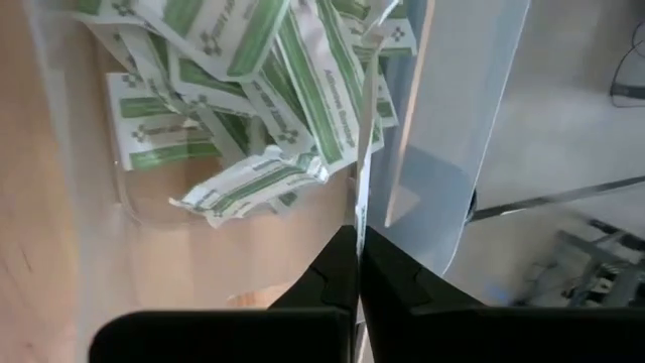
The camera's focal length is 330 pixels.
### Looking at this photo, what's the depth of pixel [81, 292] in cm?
15.2

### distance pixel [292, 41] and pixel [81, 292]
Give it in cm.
15.2

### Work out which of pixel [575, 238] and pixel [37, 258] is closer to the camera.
pixel [37, 258]

